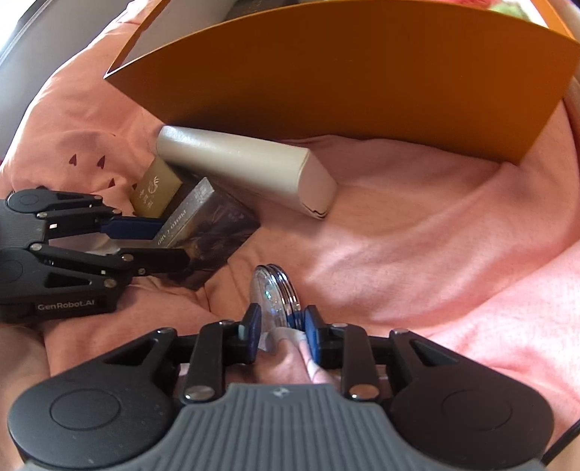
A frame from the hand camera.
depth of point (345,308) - 16.1 centimeters.
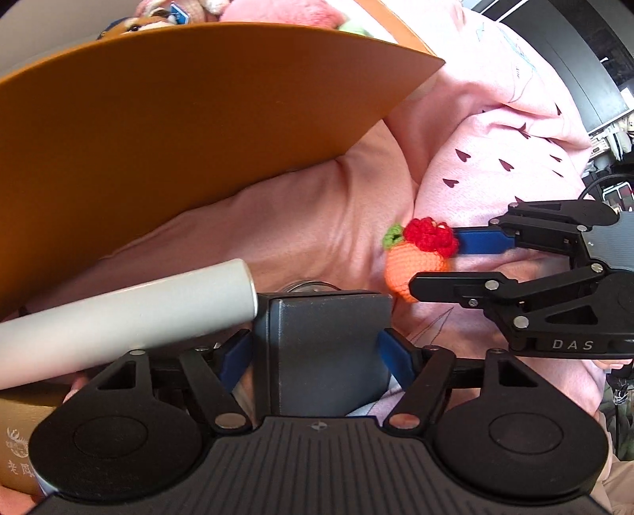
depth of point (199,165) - 11.3 centimeters.
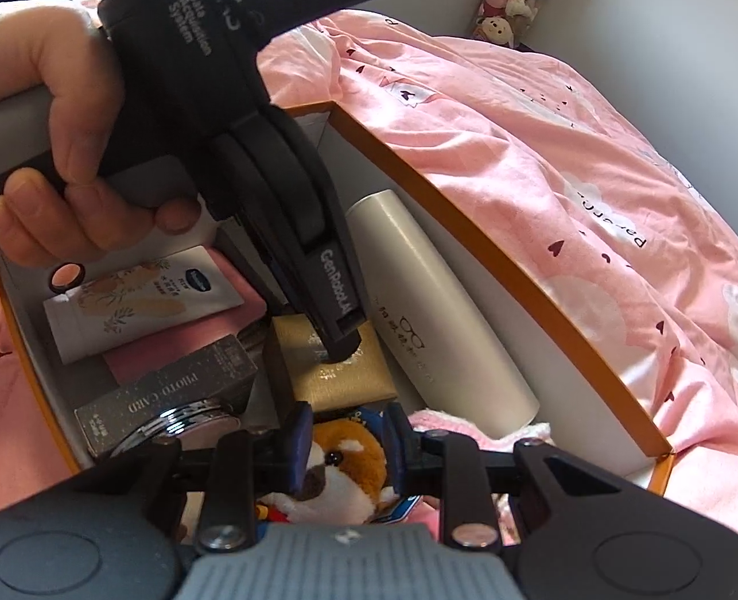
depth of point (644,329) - 29.8 centimeters.
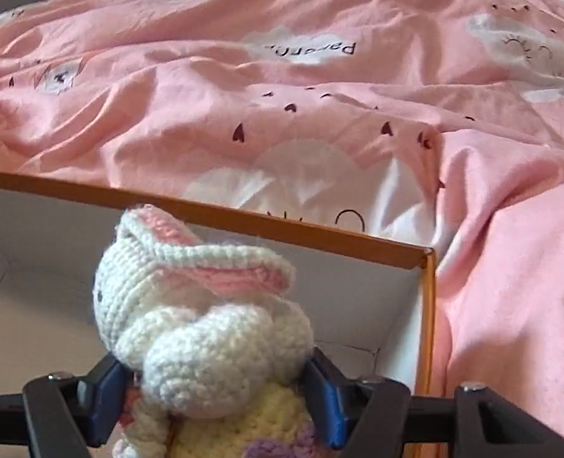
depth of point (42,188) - 24.8 centimeters.
